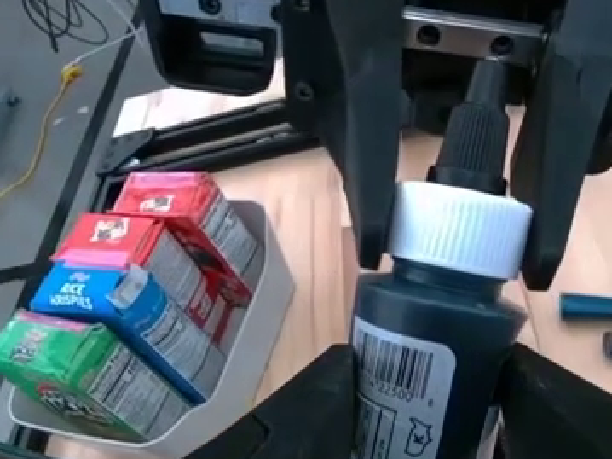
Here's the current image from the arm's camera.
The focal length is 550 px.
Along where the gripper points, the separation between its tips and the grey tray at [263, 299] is 29.0cm.
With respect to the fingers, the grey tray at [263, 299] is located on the left.
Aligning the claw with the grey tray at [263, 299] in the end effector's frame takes 9.9cm to the left and 10.2cm down.
